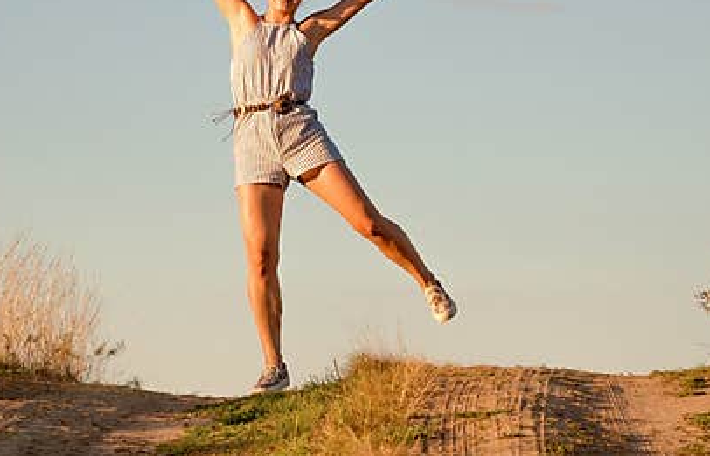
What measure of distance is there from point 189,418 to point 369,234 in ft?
6.04

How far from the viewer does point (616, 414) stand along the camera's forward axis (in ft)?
40.4

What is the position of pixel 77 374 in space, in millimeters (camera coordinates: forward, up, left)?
(14356, -1165, 2199)

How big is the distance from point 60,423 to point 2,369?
1.79m

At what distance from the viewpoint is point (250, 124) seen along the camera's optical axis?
40.8 ft

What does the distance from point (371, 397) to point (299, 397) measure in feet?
4.33

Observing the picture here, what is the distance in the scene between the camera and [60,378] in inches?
558

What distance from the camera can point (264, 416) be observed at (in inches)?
493

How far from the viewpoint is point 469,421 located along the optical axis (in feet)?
37.5

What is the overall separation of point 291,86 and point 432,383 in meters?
2.29

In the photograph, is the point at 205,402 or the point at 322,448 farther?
the point at 205,402

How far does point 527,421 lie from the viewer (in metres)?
11.5

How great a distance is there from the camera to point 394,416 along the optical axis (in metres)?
11.3

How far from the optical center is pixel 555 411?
11971 millimetres

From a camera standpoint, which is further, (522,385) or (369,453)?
(522,385)

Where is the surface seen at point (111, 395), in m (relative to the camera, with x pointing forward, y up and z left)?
(13.58, -1.26, 1.83)

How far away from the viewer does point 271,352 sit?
1293 centimetres

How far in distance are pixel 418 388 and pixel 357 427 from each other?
1.27 metres

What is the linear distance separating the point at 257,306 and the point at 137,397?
160 cm

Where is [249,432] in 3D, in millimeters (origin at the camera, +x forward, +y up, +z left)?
(12040, -1354, 702)
